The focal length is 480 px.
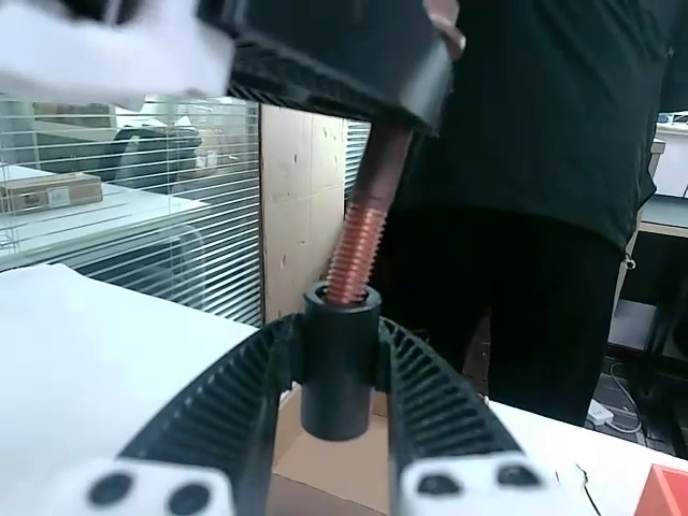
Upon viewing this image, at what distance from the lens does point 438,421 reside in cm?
9.3

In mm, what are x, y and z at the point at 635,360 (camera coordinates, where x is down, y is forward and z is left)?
(365, 1726, -1002)

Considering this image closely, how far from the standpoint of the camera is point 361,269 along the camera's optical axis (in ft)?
0.43

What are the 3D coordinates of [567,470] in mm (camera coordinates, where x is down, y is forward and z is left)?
(174, 398, -175)

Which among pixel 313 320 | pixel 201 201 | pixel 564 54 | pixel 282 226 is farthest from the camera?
pixel 282 226

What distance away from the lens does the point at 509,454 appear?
0.08m

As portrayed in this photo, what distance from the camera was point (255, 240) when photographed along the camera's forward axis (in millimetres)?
1213

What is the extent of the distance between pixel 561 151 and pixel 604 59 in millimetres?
130

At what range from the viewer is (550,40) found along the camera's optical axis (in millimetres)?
665

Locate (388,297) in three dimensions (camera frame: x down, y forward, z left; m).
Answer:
(0.075, 0.925, -0.067)

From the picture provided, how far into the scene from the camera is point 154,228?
951mm

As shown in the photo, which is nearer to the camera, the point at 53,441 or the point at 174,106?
the point at 53,441

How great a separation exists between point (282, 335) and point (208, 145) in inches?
38.88

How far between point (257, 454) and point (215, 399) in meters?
0.01

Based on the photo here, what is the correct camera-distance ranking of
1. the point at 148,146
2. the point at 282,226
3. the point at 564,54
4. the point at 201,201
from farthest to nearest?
the point at 282,226 > the point at 201,201 > the point at 148,146 > the point at 564,54

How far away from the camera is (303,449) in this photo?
39.8 cm

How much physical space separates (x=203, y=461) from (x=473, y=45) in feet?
2.42

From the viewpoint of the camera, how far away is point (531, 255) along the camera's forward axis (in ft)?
2.56

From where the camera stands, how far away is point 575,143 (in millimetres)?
695

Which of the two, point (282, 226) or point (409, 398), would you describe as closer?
point (409, 398)

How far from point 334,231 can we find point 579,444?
112.8cm

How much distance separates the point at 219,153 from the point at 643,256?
1.39 metres

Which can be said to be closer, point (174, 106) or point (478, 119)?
point (478, 119)
